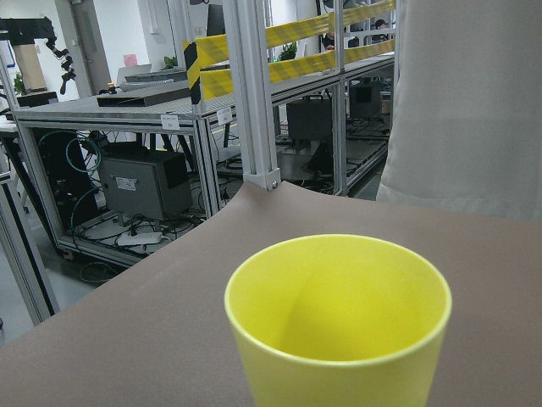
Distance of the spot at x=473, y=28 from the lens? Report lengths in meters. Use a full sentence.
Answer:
Measured from the camera, the spot at x=473, y=28 is 0.816 m away.
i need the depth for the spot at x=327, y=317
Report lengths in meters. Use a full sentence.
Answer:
The camera is separated from the spot at x=327, y=317 by 0.191 m.
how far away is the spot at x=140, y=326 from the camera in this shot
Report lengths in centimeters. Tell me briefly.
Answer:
The spot at x=140, y=326 sits 26.9 cm from the camera.
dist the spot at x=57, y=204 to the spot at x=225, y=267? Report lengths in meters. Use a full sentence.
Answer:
In the real scene, the spot at x=57, y=204 and the spot at x=225, y=267 are separated by 2.103 m, point to point.
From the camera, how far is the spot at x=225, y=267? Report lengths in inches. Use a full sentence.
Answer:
Measured from the camera, the spot at x=225, y=267 is 13.0 in away.
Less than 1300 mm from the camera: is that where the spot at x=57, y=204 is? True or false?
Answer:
False.
